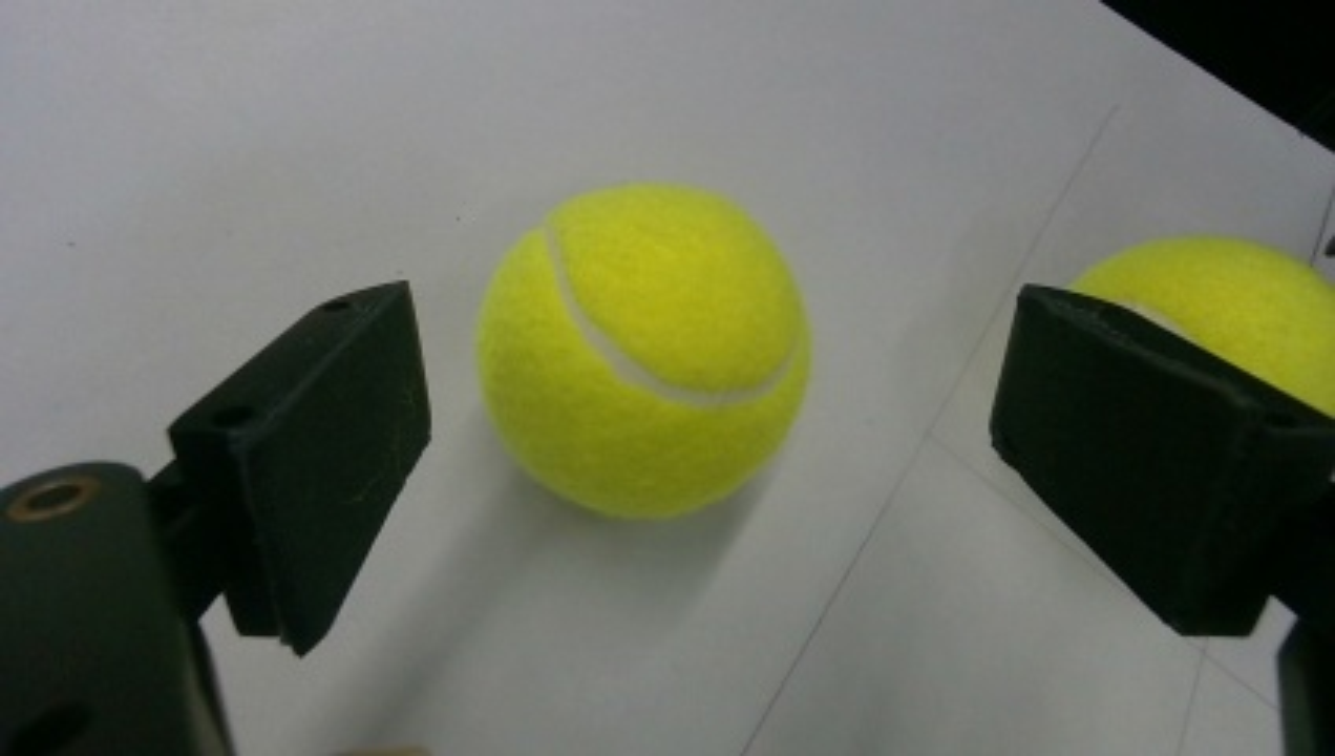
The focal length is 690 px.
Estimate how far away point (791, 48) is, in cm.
24.2
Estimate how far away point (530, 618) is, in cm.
14.6
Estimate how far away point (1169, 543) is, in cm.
7.2
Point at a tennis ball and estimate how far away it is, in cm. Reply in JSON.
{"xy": [647, 338], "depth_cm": 11.0}
